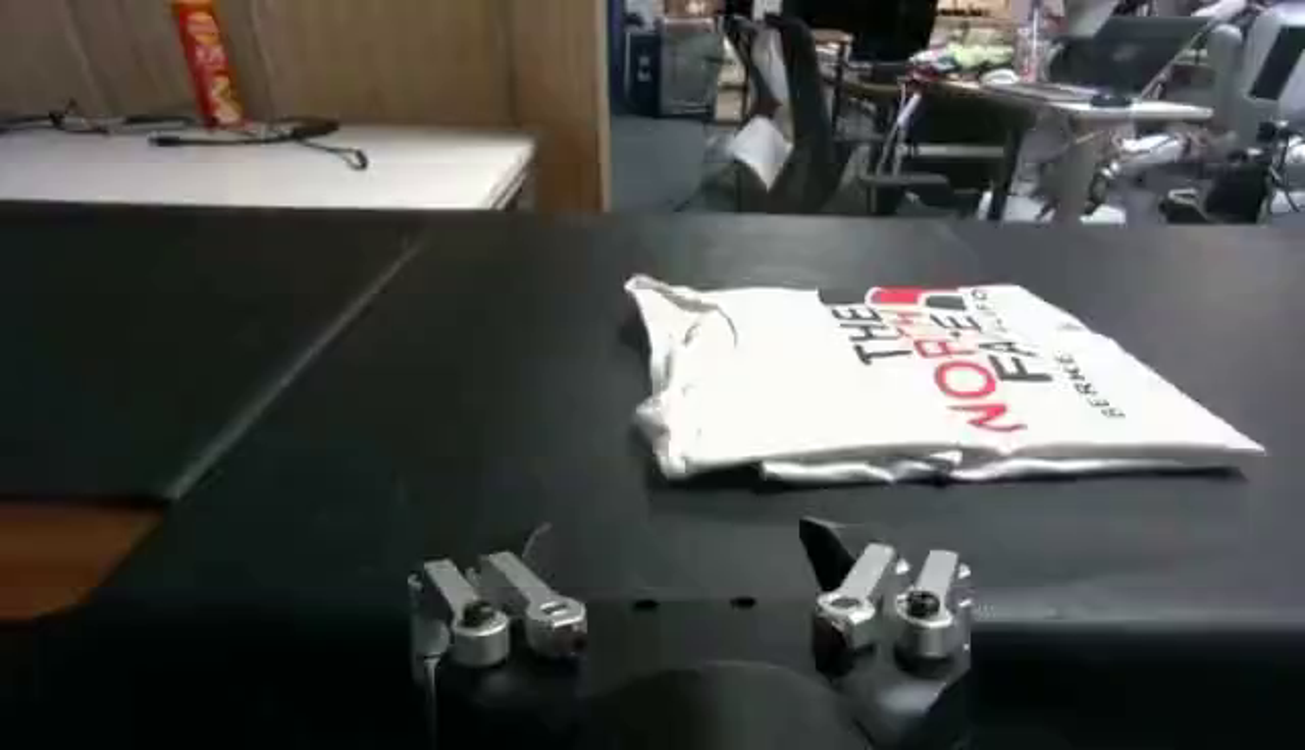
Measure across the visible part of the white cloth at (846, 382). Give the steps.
Real span ≈ 31.4 cm
Edges: (651, 378), (1177, 390)
Span in pixels = √((1177 − 651)² + (390 − 378)²) = 526 px
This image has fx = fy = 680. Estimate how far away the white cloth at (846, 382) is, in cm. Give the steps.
Distance from the camera = focal length × real span / span in pixels = 680 × 31.4 / 526 = 40.6 cm
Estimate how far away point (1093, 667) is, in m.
0.27
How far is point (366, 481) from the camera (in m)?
0.35
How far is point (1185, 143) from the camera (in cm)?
193.5
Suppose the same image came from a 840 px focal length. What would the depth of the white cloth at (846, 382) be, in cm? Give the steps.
Distance from the camera = focal length × real span / span in pixels = 840 × 31.4 / 526 = 50.1 cm
